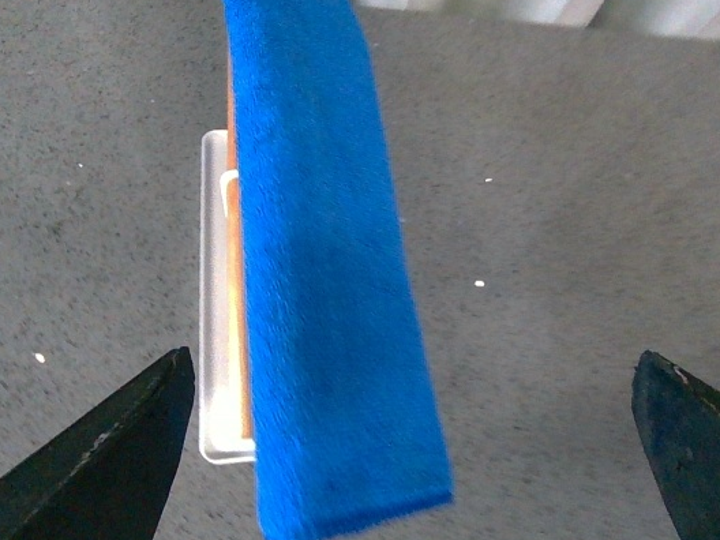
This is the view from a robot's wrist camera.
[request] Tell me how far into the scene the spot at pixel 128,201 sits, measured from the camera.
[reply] 39.6 centimetres
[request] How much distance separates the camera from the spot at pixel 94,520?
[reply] 7.0 centimetres
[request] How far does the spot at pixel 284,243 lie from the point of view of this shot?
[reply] 22.4 centimetres
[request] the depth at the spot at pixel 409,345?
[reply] 25.3 centimetres
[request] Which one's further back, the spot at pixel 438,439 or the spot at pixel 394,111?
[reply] The spot at pixel 394,111
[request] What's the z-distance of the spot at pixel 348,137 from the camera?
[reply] 28.0 centimetres
